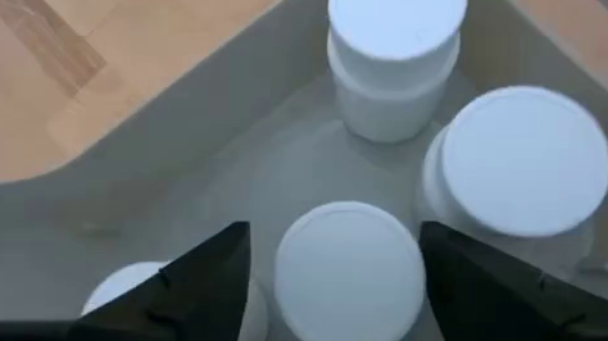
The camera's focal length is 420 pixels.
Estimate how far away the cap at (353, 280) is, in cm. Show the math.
Actual size ≈ 3.3 cm
Edges: (276, 280), (423, 280)
Size in the image = 423 − 276 = 147 px
Distance from the camera = focal length × actual size ÷ size in the image = 420 × 3.3 ÷ 147 = 9.4 cm
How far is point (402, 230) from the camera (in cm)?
9.5
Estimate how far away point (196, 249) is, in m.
0.086
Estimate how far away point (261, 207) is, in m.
0.173
